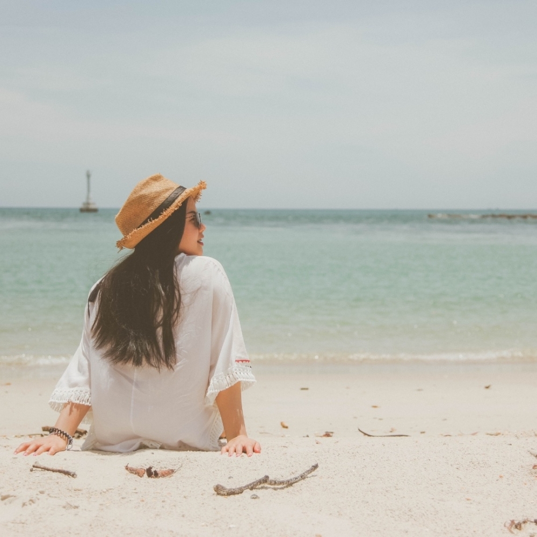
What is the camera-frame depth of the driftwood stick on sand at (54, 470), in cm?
247.5
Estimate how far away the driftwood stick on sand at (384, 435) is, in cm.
411.7
